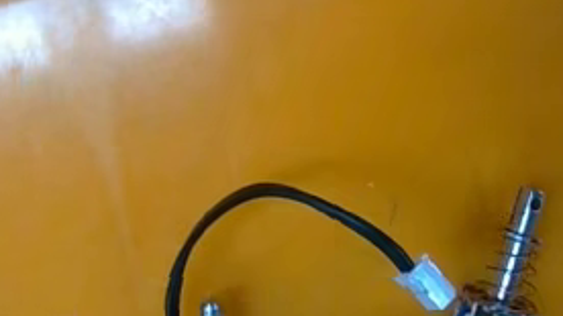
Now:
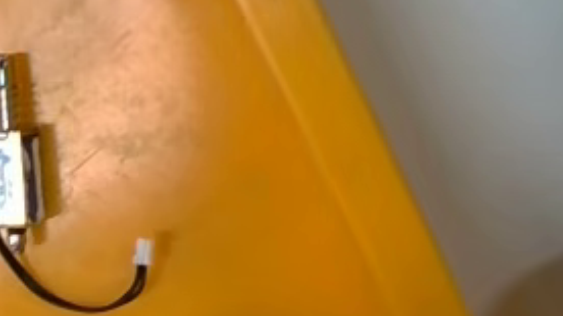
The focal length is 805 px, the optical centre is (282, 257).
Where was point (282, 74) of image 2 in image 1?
out of view
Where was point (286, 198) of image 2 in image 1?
out of view
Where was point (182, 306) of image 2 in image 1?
out of view
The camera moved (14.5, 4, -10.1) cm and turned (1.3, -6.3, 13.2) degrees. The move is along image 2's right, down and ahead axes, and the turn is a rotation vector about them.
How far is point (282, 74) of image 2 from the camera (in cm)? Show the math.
In image 1: out of view, so can't triangulate
Depth ≈ 18.3 cm
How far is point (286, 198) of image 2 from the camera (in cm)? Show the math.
In image 1: out of view, so can't triangulate
Depth ≈ 25.7 cm
